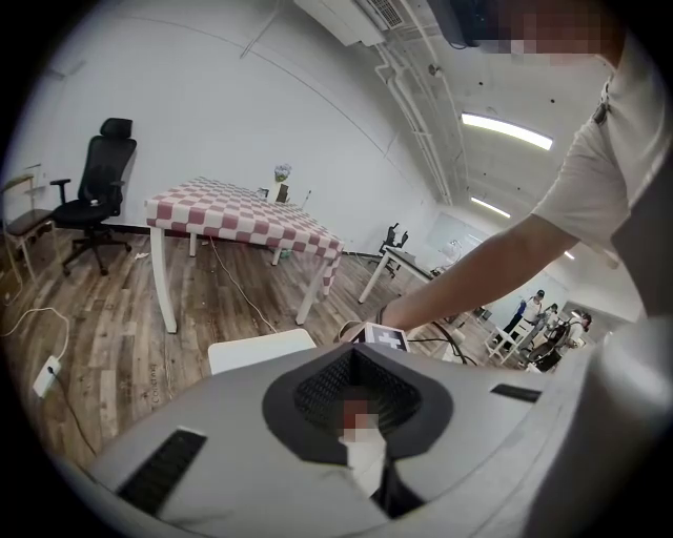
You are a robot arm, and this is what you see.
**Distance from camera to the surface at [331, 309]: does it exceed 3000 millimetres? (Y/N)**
N.

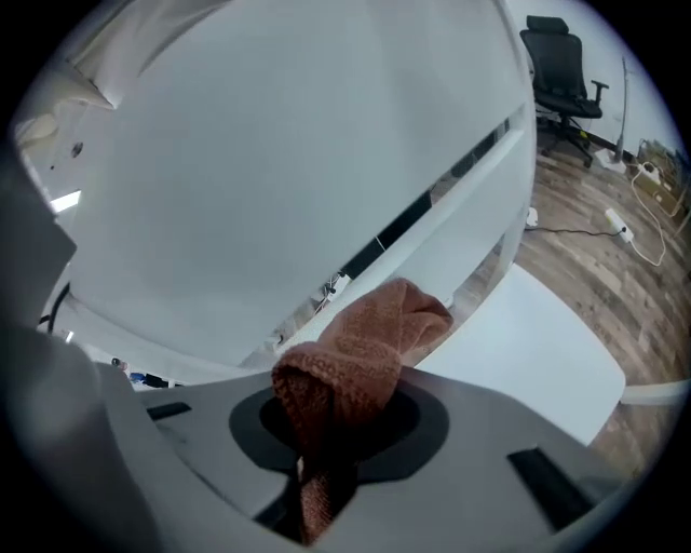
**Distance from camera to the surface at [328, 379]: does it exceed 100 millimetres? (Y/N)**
N.

